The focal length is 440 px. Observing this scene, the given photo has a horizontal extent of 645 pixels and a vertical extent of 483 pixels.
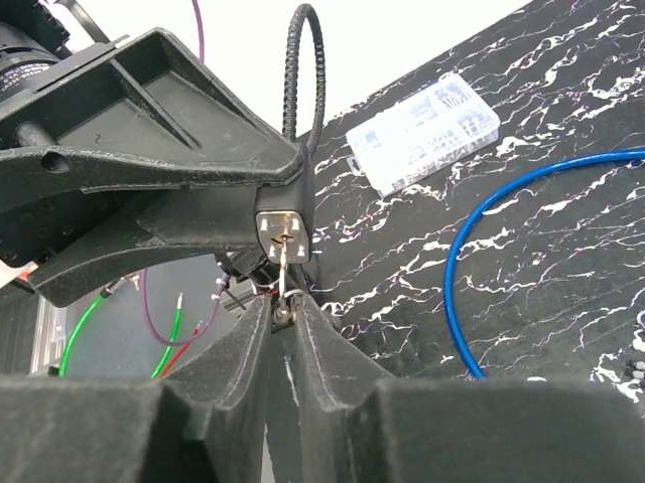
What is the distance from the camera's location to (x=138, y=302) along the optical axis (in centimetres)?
78.8

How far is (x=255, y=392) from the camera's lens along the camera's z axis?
9.2 centimetres

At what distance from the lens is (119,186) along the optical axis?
14.6cm

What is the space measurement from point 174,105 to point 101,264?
0.075 metres

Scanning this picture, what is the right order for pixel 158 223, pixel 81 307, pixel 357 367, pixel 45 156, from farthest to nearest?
pixel 81 307 > pixel 158 223 > pixel 45 156 > pixel 357 367

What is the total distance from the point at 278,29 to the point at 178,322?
0.524m

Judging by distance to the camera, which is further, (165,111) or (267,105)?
(267,105)

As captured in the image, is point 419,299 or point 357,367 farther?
point 419,299

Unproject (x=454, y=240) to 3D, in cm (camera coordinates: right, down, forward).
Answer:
(17.9, -0.1, 61.6)

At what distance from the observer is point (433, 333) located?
1.842 feet

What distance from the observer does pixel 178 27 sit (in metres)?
0.677

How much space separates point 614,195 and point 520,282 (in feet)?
0.522

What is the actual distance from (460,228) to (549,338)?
18.2 centimetres

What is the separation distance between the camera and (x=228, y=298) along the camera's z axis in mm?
713

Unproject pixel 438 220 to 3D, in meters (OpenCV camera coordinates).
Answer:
(0.165, -0.029, 0.642)

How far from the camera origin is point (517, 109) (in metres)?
0.689

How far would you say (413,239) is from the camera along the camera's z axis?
0.640 m
